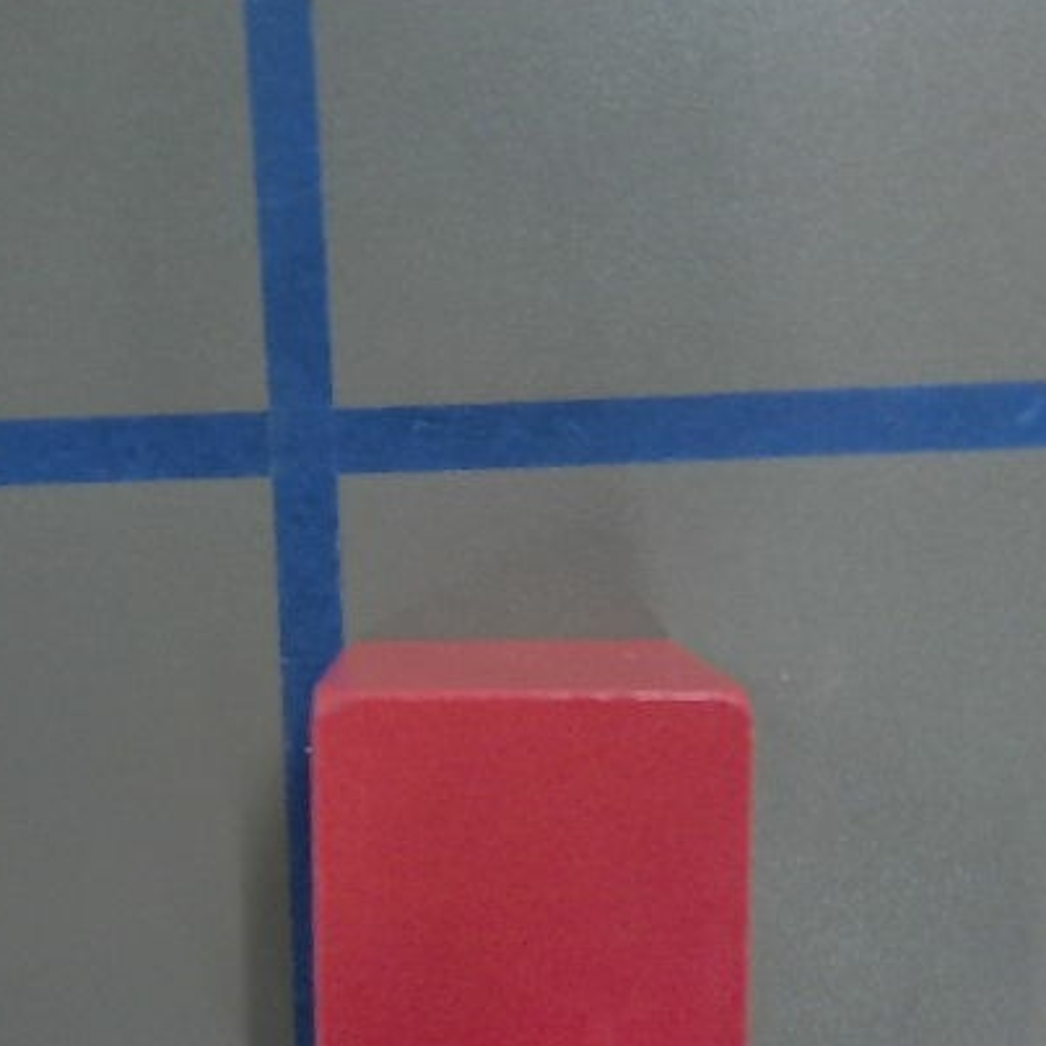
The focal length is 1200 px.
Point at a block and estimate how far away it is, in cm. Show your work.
Location: (535, 811)
Endpoints: (317, 872), (746, 872)
Size in pixels = 746 - 317 = 429 px
True size ≈ 4.9 cm
Distance from the camera = focal length * true size / size in pixels = 1200 * 4.9 / 429 = 13.7 cm
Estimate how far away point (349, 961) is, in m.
0.139
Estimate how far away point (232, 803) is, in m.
0.189
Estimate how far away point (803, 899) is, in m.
0.188
